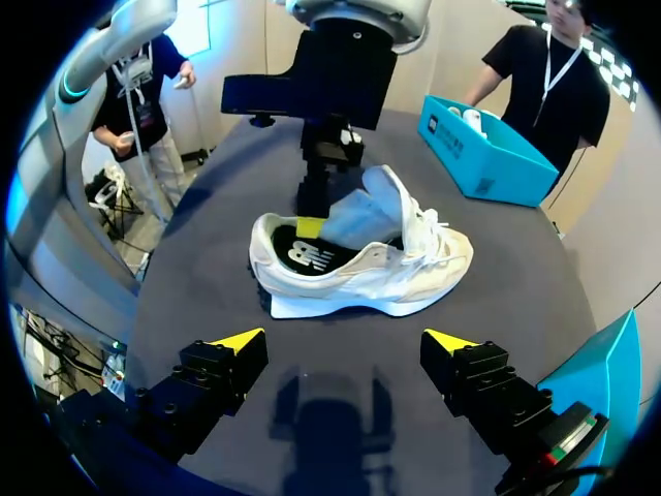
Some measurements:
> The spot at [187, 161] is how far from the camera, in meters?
1.888
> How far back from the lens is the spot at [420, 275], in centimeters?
23.1
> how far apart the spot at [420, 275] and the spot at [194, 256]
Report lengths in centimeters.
34.0
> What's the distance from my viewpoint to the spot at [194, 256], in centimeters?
29.8
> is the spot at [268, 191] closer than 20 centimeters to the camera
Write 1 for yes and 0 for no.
0
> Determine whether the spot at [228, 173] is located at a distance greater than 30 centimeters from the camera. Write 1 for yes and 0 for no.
1
